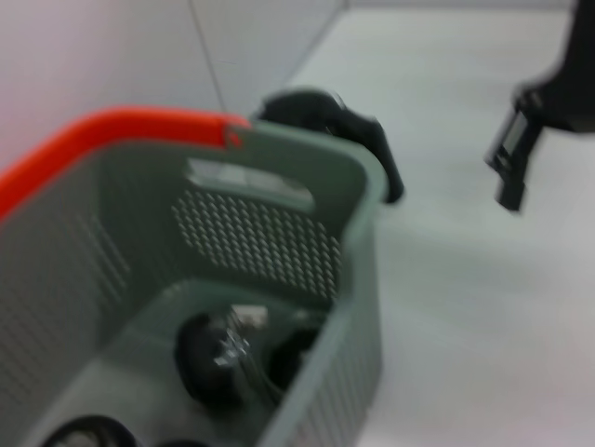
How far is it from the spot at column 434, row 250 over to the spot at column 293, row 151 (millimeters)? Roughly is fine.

211

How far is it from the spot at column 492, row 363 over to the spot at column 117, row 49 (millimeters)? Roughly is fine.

395

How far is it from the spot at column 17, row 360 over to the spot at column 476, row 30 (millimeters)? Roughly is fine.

672

